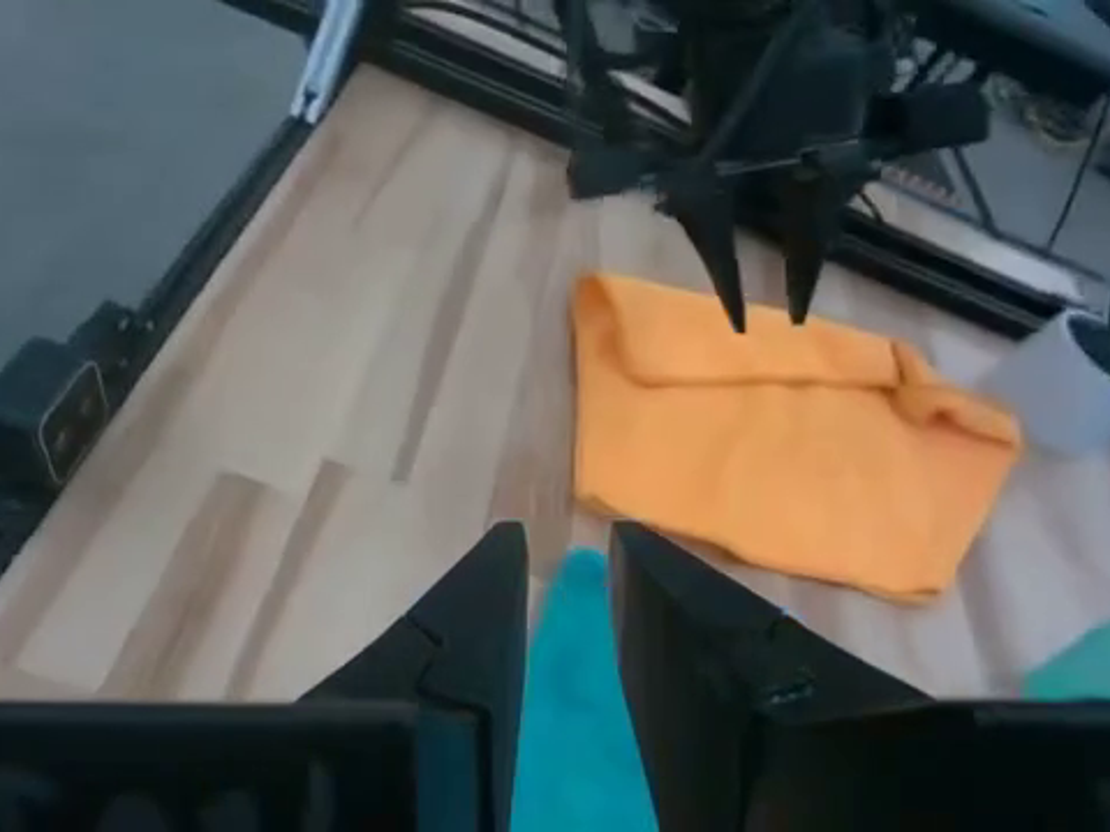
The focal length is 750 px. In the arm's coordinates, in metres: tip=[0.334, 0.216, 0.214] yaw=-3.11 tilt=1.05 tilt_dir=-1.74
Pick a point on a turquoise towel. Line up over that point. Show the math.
Turquoise towel: pixel (576, 782)
Going straight down, the gripper lands at: (324, 821)
Offset right in the picture ≈ 0.103 m
Offset up in the picture ≈ 0.021 m
Picture right, in the arm's axes = (cos(yaw), sin(yaw)) = (cos(-3.11), sin(-3.11)) = (-1.000, -0.032)
Picture up, in the arm's axes = (-sin(yaw), cos(yaw)) = (0.032, -1.000)
Move = offset right · picture right + offset up · picture up = 0.103 · (-1.000, -0.032) + 0.021 · (0.032, -1.000) = (-0.102, -0.024) m
Target = tip + move = (0.334, 0.216) + (-0.102, -0.024) = (0.232, 0.192) m
Length of the move = √((-0.102)² + (-0.024)²) = 0.105 m
Lined up before the move (within 0.02 m)? 0.105 ≥ 0.02, so no
